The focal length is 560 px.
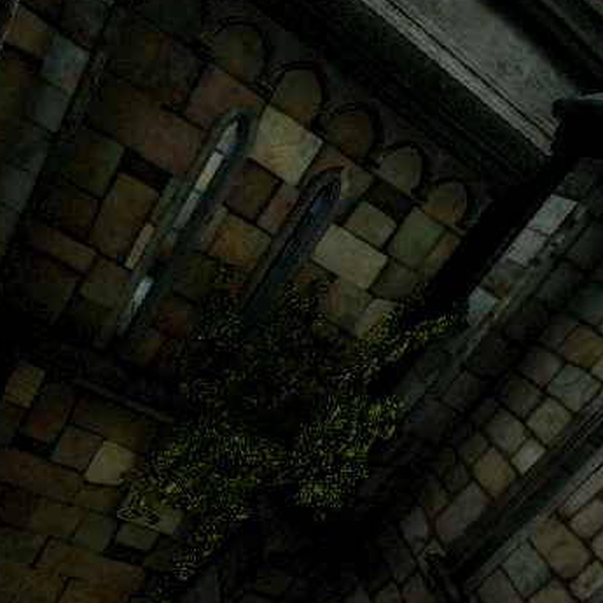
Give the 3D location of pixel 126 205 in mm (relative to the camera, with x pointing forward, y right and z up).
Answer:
(4761, -1516, 807)

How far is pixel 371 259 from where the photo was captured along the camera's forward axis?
5.54 metres

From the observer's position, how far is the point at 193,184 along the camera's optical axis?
4862mm

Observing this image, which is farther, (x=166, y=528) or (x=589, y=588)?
(x=166, y=528)

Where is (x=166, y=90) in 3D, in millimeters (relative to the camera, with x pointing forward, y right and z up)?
(4552, -1093, 1650)

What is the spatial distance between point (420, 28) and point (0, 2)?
3054 millimetres

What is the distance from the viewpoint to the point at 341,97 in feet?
16.0

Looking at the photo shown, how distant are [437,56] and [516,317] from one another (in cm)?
215

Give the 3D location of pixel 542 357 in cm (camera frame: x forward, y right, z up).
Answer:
(491, 196, -50)

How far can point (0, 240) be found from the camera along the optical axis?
4174mm

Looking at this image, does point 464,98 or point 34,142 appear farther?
point 464,98

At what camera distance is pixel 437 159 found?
5289 mm

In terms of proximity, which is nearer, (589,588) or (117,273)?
(589,588)

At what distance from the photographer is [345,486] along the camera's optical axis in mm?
5126

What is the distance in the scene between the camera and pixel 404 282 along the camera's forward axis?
5720 millimetres

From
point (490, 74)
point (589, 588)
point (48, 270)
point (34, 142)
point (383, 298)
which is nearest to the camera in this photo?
point (589, 588)

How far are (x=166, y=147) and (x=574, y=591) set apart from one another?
440 cm

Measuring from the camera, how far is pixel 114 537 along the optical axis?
5.72 metres

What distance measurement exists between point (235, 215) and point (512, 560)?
353 centimetres

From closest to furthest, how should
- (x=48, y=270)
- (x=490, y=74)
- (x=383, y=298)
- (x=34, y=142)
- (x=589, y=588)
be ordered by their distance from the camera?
(x=589, y=588)
(x=34, y=142)
(x=48, y=270)
(x=490, y=74)
(x=383, y=298)

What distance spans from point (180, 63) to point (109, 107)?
0.65 m

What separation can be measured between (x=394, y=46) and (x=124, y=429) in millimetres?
4110

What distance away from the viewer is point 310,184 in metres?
5.09
